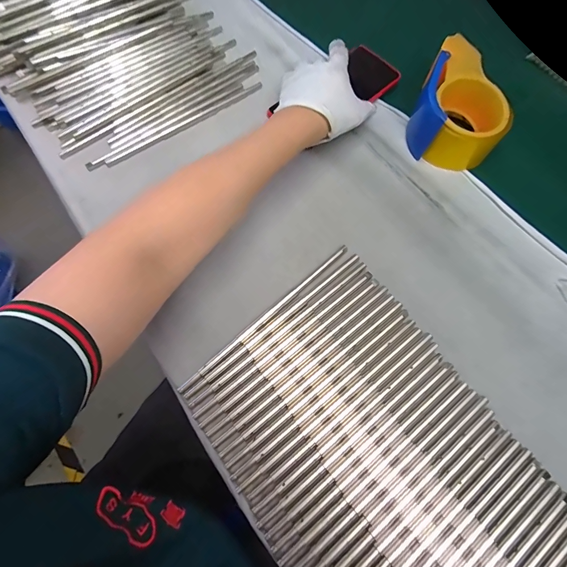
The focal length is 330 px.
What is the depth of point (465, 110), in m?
0.352
